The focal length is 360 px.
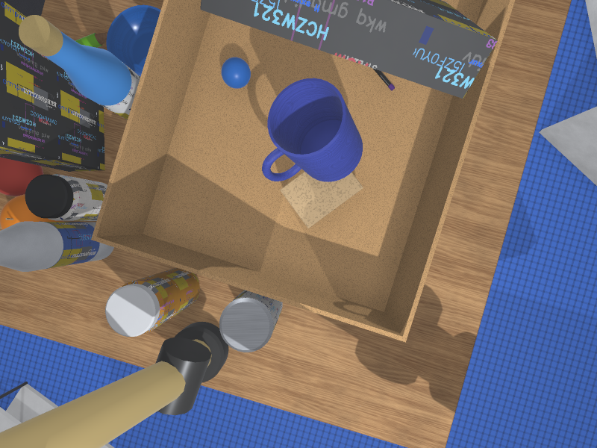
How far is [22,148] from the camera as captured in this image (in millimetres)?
403

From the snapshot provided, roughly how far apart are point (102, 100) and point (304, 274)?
13.79 inches

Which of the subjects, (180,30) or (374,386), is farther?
(374,386)

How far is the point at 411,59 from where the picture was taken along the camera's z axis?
1.145ft

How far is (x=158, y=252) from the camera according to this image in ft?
1.507

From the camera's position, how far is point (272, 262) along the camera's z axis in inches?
21.49

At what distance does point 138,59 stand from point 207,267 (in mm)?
351

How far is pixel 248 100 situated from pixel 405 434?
560 mm

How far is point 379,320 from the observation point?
467mm

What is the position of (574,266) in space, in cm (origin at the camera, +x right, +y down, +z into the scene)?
(92.1, 14.1, 119.5)

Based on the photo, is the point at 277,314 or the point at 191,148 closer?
the point at 277,314

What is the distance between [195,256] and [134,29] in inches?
14.26

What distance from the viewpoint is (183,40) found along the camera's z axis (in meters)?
0.499

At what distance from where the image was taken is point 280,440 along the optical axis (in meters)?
1.245

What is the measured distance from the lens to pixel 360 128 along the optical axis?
53.9 cm

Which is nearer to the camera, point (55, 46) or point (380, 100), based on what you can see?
point (55, 46)

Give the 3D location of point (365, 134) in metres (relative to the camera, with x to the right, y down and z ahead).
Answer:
(0.101, -0.135, 0.539)
